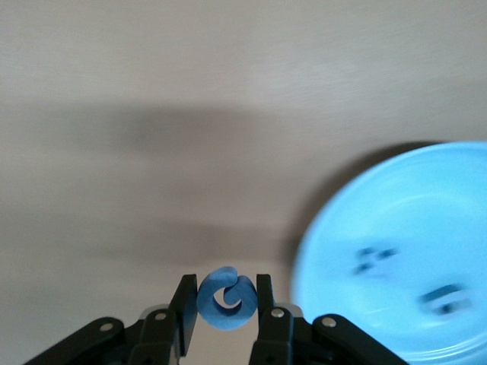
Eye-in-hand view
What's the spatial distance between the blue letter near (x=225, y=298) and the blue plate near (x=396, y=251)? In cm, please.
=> 14.3 centimetres
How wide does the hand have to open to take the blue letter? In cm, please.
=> 2.9 centimetres
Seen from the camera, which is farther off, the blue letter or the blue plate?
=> the blue plate
